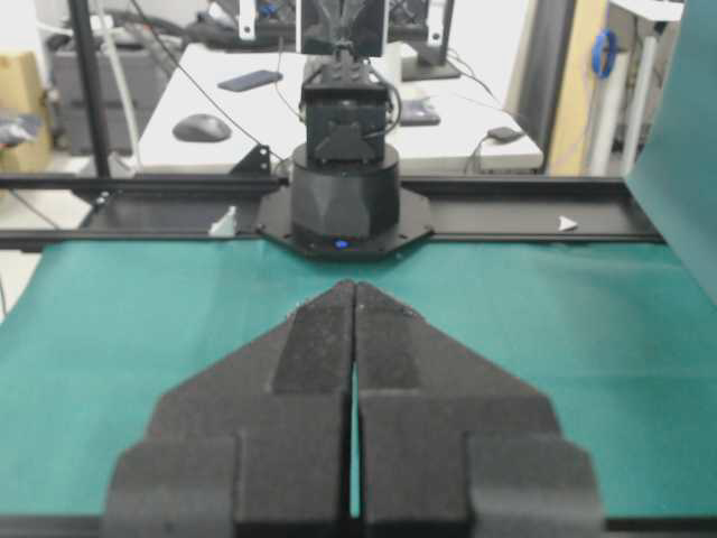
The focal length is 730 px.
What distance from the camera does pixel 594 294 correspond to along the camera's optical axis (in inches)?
28.68

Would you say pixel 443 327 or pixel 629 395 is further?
pixel 443 327

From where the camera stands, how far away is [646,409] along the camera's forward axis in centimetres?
57.9

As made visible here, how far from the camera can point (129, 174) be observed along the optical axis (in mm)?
978

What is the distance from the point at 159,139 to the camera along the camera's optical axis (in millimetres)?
1112

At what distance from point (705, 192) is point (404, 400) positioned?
69.5cm

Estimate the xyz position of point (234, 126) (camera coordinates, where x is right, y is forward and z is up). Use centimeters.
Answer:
(-19.1, 116.5, 24.6)

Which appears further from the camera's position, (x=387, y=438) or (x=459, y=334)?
(x=459, y=334)

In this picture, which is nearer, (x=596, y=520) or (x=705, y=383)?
(x=596, y=520)

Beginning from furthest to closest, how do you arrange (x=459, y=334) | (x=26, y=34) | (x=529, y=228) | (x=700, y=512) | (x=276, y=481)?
(x=26, y=34) → (x=529, y=228) → (x=459, y=334) → (x=700, y=512) → (x=276, y=481)

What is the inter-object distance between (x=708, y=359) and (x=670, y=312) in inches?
2.94

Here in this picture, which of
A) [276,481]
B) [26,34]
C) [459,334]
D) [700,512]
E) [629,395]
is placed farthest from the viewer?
[26,34]

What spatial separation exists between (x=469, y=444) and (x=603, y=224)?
0.836 metres

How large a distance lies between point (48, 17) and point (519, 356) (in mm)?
3262

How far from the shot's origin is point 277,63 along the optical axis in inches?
59.27

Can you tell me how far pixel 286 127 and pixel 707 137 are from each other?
0.659 metres

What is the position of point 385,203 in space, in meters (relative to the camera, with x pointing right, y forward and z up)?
(0.035, 0.788, 0.082)

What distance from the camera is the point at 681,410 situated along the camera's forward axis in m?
0.578

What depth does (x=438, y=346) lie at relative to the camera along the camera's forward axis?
4.46 inches

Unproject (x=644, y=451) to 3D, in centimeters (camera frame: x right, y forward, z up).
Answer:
(21.5, 53.9, -12.7)

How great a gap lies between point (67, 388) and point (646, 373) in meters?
0.483

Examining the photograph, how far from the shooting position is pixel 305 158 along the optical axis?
0.776 metres

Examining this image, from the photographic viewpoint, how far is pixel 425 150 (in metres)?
1.102
